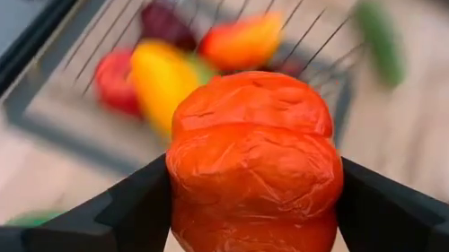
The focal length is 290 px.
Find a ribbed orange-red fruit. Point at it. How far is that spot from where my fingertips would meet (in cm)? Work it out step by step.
Where the fingertips would meet: pixel (250, 170), depth ~ 11.0 cm
Ribbed orange-red fruit: pixel (253, 170), depth ~ 7.1 cm
Forward = object depth - fingertip depth = 7.1 - 11.0 = -3.9 cm
Right of the fingertips ~ -0.3 cm
Down from the fingertips ~ -0.6 cm
Straight-line distance = sqrt(forward**2 + right**2 + down**2) = sqrt((-3.9)**2 + (-0.3)**2 + (-0.6)**2) = 4.0 cm
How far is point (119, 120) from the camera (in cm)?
36.3
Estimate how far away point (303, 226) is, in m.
0.076
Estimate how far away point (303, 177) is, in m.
0.071
